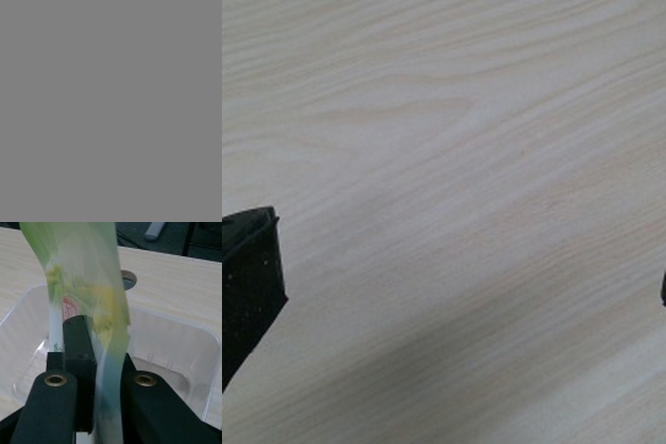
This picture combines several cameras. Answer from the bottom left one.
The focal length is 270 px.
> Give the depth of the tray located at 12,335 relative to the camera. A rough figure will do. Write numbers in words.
Thirty-three centimetres
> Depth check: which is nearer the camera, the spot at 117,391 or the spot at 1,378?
The spot at 117,391
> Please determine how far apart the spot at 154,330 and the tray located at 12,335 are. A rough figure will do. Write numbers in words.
Eighteen centimetres
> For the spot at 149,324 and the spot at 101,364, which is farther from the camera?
The spot at 149,324
